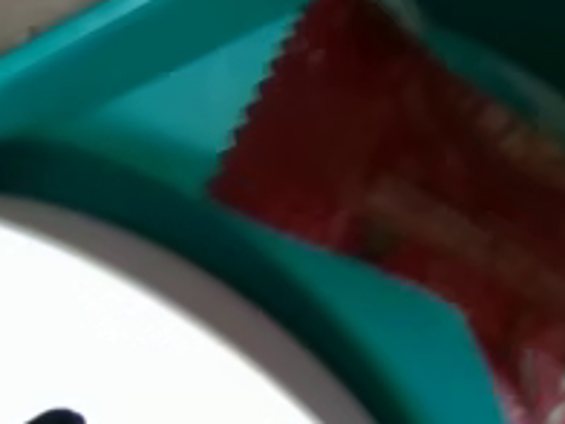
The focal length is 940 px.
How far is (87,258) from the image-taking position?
0.16 m

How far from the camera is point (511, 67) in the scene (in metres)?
0.13

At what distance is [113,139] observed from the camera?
17.3cm

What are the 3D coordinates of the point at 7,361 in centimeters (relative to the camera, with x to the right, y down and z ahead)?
(-5.3, 2.9, 20.0)

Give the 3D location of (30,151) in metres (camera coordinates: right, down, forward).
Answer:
(-0.044, -0.011, 0.180)

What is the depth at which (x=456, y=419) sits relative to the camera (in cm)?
16.8

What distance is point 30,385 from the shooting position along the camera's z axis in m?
0.20

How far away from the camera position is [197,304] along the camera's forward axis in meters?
0.16

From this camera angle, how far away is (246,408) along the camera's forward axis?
17.0cm

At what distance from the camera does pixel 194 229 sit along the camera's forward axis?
17.4 centimetres

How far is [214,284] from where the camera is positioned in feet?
0.56

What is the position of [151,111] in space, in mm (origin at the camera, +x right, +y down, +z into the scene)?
(-22, -18, 166)

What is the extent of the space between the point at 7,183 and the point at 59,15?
0.04 meters
